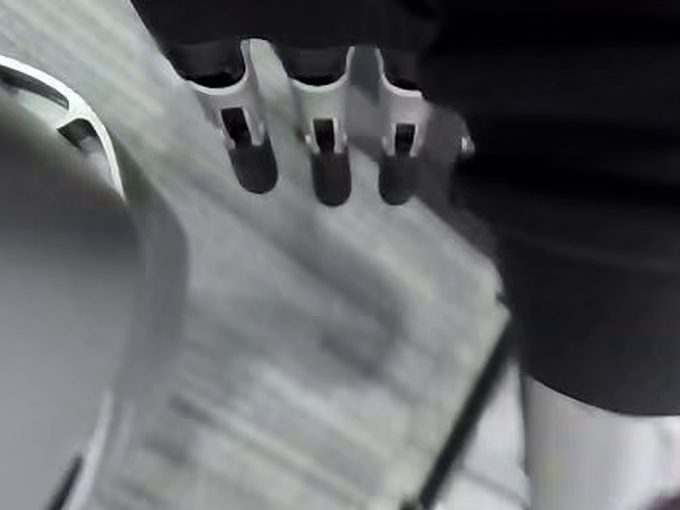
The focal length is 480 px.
Estimate depth: the surface at [199, 329]. Tell me briefly. Depth: 23.6 in.
Estimate depth: the surface at [87, 371]. Tell me briefly. Depth: 4.9 in.
Estimate depth: the surface at [448, 321]. Tell me briefly. Depth: 27.9 in.
Estimate depth: the surface at [21, 409]. Tell me briefly. Depth: 4.2 in.
Estimate depth: the surface at [72, 226]. Tell me briefly. Depth: 4.8 in.
Estimate depth: the surface at [369, 270]. Tell me briefly. Depth: 26.5 in.
Check: the surface at [634, 438] nearer than 2 in to camera? Reply YES or NO. NO
